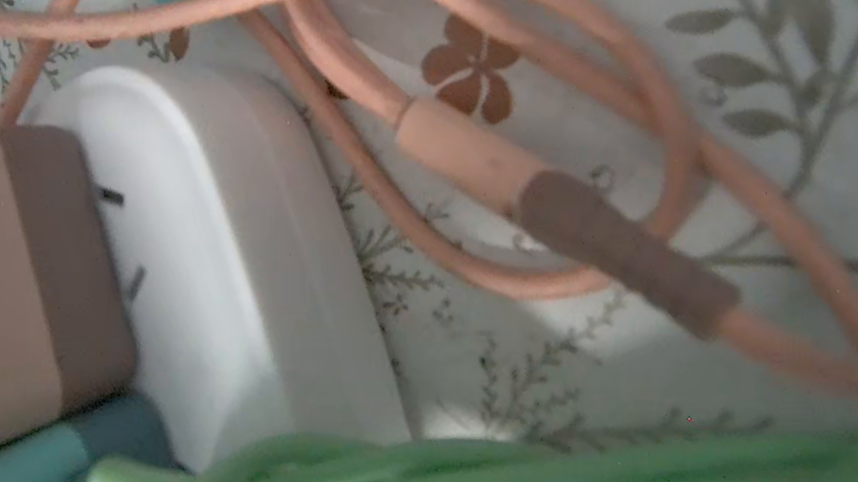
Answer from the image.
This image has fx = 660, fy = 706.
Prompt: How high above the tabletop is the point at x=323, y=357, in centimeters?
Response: about 1.8 cm

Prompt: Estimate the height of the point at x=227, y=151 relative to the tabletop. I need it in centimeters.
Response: about 2.3 cm

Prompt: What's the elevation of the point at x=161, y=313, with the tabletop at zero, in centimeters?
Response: about 2.8 cm

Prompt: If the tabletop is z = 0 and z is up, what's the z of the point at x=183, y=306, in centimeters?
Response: about 2.8 cm

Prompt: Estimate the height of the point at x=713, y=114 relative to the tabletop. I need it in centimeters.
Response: about 0.0 cm

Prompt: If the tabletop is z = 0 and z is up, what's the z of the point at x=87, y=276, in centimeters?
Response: about 3.3 cm

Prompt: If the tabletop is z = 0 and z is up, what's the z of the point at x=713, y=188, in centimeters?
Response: about 0.0 cm

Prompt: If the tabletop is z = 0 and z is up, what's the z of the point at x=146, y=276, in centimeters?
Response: about 2.8 cm

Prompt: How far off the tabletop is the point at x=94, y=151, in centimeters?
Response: about 2.8 cm

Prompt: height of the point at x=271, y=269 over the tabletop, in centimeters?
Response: about 2.2 cm

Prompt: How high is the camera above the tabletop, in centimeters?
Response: about 9.5 cm

